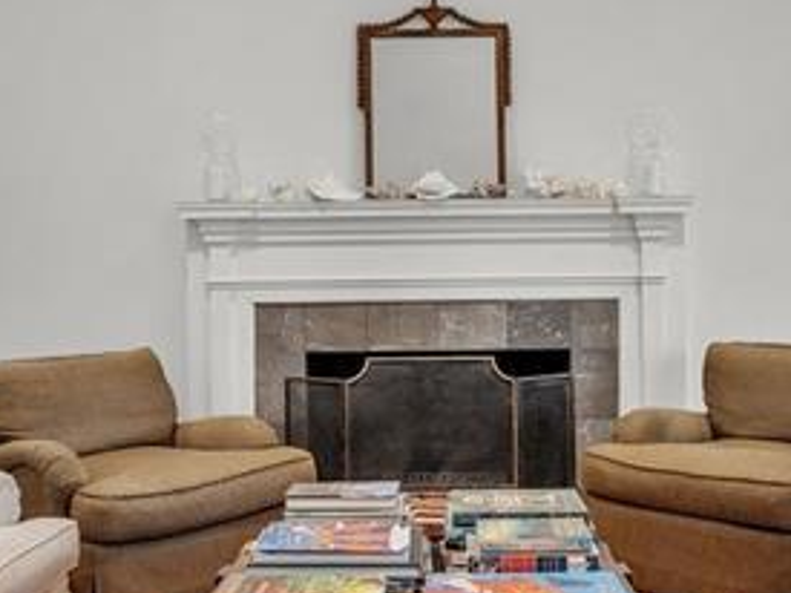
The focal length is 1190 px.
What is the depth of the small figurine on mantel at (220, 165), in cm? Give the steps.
Edges: (222, 115), (222, 204)
Actual size ≈ 37.0 cm
Size in the image = 204 − 115 = 89 px
Distance = focal length × actual size ÷ size in the image = 1190 × 37.0 ÷ 89 = 494.7 cm
